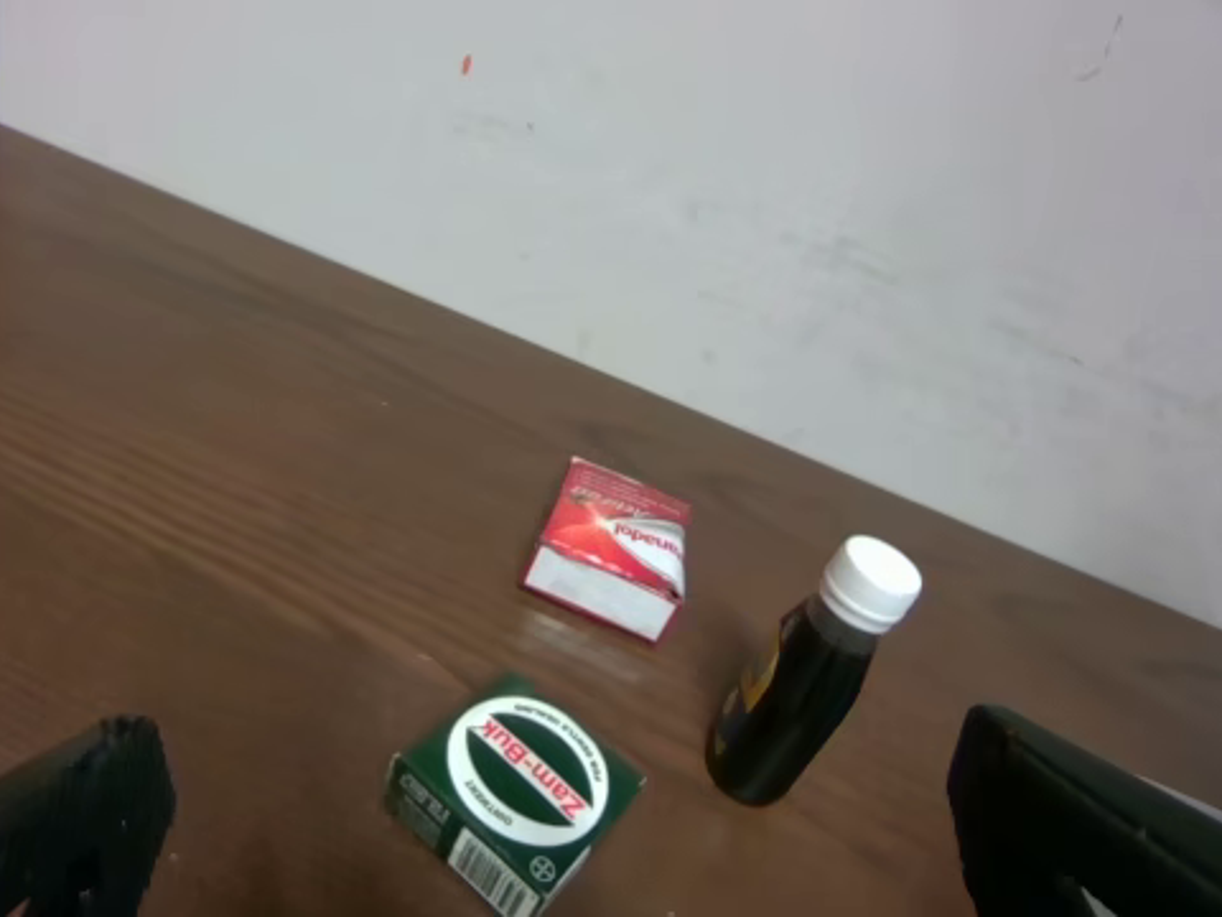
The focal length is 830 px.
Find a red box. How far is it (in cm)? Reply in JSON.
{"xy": [604, 569], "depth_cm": 36.6}
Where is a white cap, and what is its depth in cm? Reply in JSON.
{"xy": [871, 576], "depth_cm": 27.6}
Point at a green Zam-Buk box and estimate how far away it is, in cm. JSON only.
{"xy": [510, 788], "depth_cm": 25.7}
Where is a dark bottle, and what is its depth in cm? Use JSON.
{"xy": [793, 699], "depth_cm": 29.7}
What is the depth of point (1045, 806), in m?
0.078
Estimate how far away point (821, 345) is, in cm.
56.4
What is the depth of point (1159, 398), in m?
0.533
